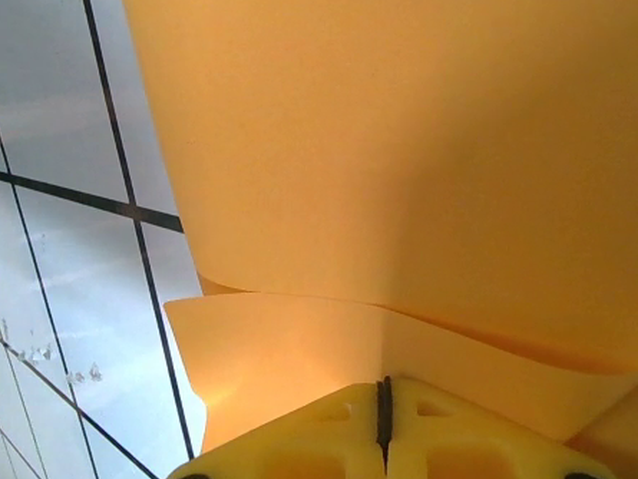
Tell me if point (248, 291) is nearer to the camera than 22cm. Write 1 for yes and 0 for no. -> 1
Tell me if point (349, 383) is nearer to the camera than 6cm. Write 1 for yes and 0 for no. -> 0
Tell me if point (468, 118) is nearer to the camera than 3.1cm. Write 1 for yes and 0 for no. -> 0
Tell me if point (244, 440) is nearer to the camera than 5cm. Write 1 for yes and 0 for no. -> 0
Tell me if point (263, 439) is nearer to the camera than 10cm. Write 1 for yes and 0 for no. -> 1
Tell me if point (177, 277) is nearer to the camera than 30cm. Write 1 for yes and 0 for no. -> 1
